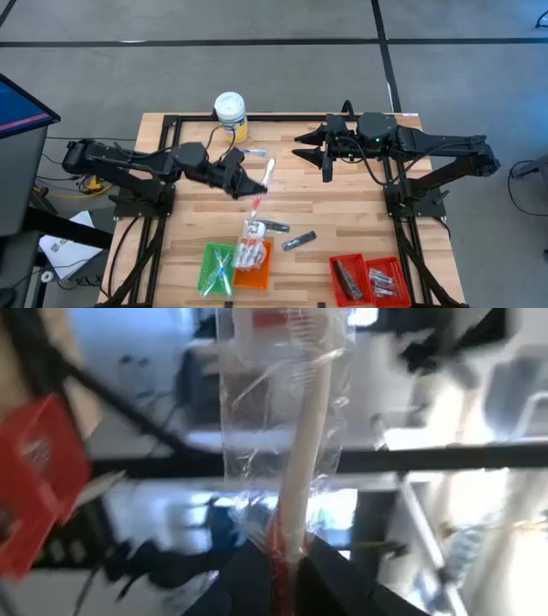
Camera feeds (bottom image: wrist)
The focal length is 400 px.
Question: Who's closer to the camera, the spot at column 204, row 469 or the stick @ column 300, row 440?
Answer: stick @ column 300, row 440

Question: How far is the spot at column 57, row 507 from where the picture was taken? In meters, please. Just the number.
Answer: 0.53

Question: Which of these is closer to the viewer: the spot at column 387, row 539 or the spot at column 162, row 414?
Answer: spot at column 162, row 414

